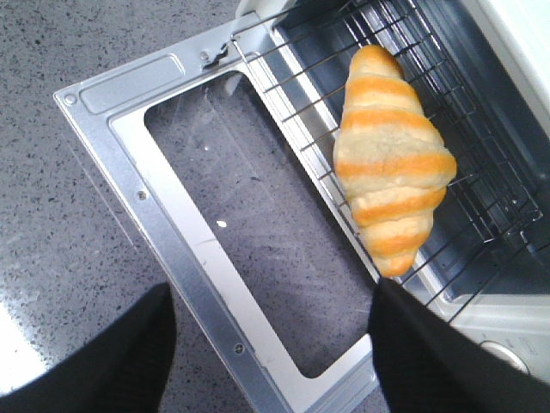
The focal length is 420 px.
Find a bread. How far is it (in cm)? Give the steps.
Pixel: (394, 165)
Edge pixels: (342, 184), (437, 130)
Size in pixels = √((437 - 342)² + (184 - 130)²) = 109 px
True size ≈ 7.3 cm
Distance = focal length · true size / size in pixels = 420 · 7.3 / 109 = 28.1 cm
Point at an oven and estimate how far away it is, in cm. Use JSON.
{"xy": [209, 133], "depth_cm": 33.9}
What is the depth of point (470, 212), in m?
0.375
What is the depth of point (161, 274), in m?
0.301
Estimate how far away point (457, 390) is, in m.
0.070
